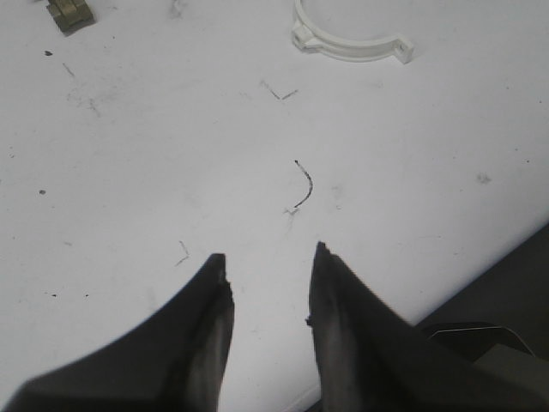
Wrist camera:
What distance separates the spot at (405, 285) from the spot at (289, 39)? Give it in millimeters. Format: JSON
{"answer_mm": 244}
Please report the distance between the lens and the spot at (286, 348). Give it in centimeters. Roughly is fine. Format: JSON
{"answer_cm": 29}
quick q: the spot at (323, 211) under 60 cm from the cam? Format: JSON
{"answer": true}
